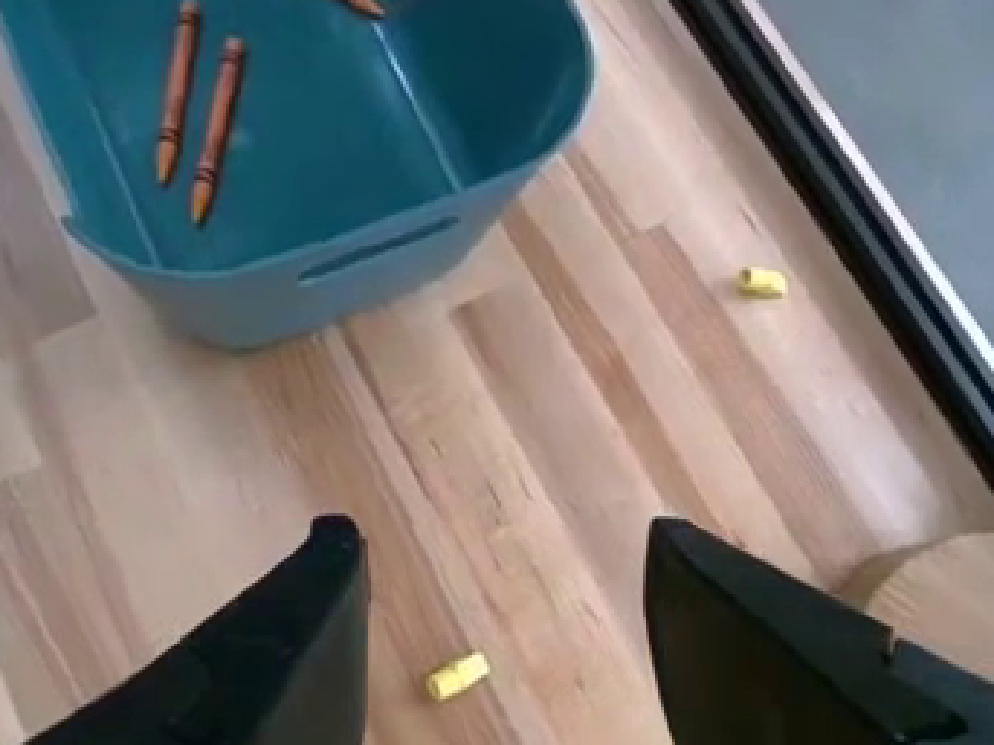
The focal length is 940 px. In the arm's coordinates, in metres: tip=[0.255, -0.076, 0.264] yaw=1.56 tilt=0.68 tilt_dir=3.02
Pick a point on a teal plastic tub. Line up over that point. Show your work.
Teal plastic tub: at (404, 117)
Where the gripper would land: (392, 663)
Gap right in the picture ≈ 0.001 m
Gap up in the picture ≈ 0.244 m
Picture right, in the arm's axes = (cos(yaw), sin(yaw)) = (cos(1.56), sin(1.56)) = (0.011, 1.000)
Picture up, in the arm's axes = (-sin(yaw), cos(yaw)) = (-1.000, 0.011)
Move = gap right * picture right + gap up * picture up = 0.001 * (0.011, 1.000) + 0.244 * (-1.000, 0.011) = (-0.244, 0.004) m
Goal = tip + move = (0.255, -0.076) + (-0.244, 0.004) = (0.011, -0.072) m
Distance to move = sqrt((-0.244)^2 + 0.004^2) = 0.244 m
Lined up before the move (within 0.02 m)? 0.244 >= 0.02, so no
